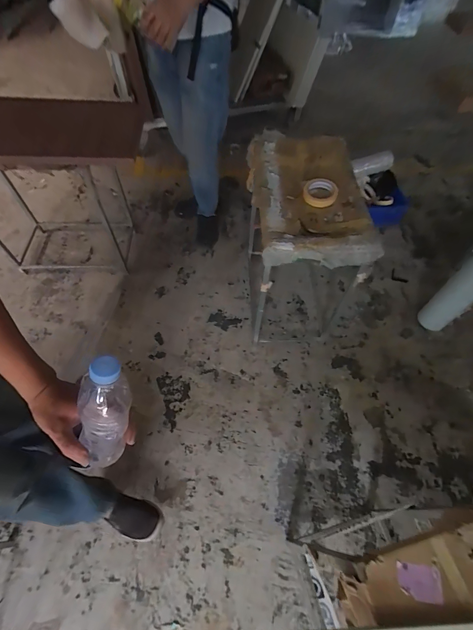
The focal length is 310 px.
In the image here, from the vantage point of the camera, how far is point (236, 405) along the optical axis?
1145mm

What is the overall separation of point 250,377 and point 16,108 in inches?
45.34

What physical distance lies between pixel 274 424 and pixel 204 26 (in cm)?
126.1

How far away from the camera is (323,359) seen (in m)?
1.238

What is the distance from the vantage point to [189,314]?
132.6cm

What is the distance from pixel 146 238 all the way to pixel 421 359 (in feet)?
4.369

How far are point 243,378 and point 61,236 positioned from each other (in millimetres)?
1145

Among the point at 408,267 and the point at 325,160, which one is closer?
the point at 325,160

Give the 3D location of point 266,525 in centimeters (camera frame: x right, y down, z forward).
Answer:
(9.4, 65.6, 94.6)

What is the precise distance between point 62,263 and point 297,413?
1.229m

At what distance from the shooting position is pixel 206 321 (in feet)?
4.313

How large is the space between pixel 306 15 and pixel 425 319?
143.1 centimetres

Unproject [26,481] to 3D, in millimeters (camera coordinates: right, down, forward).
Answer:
(-421, 334, 615)

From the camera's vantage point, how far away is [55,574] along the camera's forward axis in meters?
0.869

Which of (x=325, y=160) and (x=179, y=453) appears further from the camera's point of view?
(x=179, y=453)

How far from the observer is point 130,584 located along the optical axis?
2.837ft

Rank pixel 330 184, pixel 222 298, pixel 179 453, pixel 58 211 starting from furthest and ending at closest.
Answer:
pixel 58 211, pixel 222 298, pixel 179 453, pixel 330 184

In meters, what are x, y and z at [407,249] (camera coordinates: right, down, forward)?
(0.833, -0.320, 1.511)

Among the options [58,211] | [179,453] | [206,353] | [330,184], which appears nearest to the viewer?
[330,184]

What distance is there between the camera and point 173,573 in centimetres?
88.1

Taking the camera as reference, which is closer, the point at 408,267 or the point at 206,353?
the point at 206,353

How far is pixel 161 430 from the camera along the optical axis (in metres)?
1.094

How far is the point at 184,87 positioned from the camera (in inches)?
40.11
